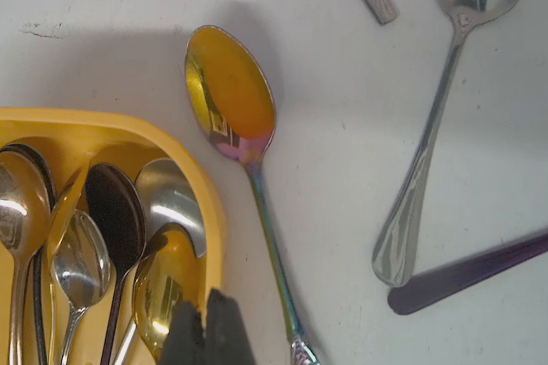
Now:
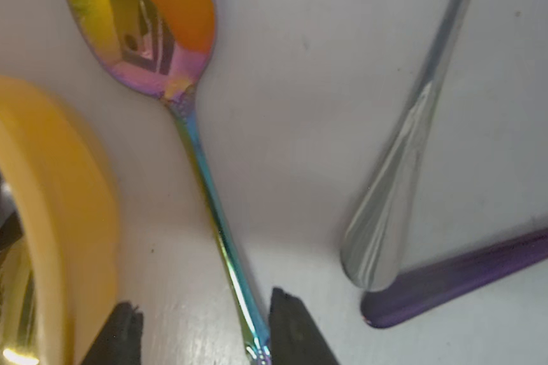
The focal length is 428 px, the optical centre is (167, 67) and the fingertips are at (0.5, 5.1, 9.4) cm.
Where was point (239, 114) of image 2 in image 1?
[298, 169]
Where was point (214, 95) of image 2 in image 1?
[280, 157]
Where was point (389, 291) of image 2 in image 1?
[407, 288]
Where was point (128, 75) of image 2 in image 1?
[221, 147]
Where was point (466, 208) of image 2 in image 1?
[456, 232]
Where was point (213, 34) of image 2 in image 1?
[274, 124]
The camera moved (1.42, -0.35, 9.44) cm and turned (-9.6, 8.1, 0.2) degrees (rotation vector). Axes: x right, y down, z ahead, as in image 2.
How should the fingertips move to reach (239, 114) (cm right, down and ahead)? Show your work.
In image 1: (298, 169)
Lens distortion: small, but non-square pixels can throw off triangulation
Estimated depth ≈ 13.5 cm
Right of the camera = (x - centre x) × depth / focal length = (239 - 167) × 13.5 / 428 = 2.3 cm
Down from the camera = (y - centre y) × depth / focal length = (114 - 67) × 13.5 / 428 = 1.5 cm
Offset = (right, down, depth) - fingertips = (2.3, 1.5, 13.5) - (0.5, 5.1, 9.4) = (1.8, -3.6, 4.1) cm
Is that point where the fingertips would close? no
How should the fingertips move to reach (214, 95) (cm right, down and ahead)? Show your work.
In image 1: (280, 157)
Lens distortion: small, but non-square pixels can throw off triangulation
Estimated depth ≈ 13.7 cm
Right of the camera = (x - centre x) × depth / focal length = (214 - 167) × 13.7 / 428 = 1.5 cm
Down from the camera = (y - centre y) × depth / focal length = (95 - 67) × 13.7 / 428 = 0.9 cm
Offset = (right, down, depth) - fingertips = (1.5, 0.9, 13.7) - (0.5, 5.1, 9.4) = (1.0, -4.2, 4.3) cm
Is that point where the fingertips would close? no
